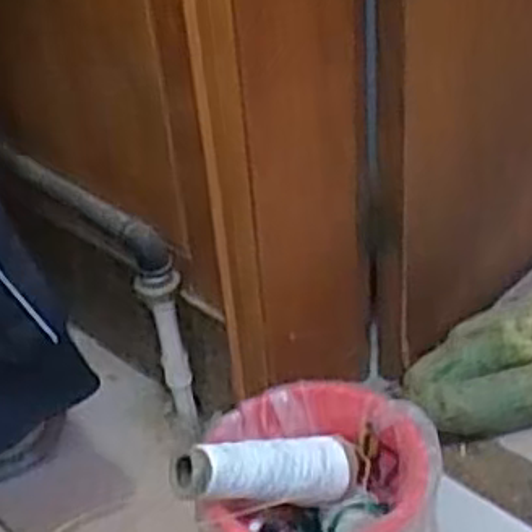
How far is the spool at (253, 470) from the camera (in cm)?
89.9
